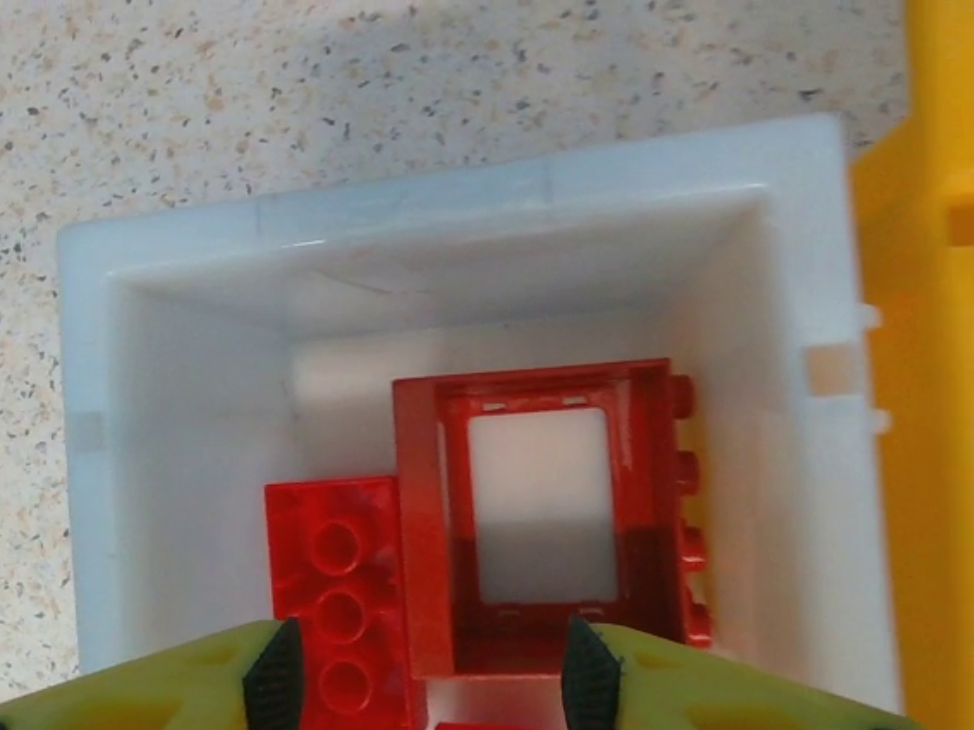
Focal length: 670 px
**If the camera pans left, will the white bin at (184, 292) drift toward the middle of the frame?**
Yes.

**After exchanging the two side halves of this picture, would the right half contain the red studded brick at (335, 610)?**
Yes.

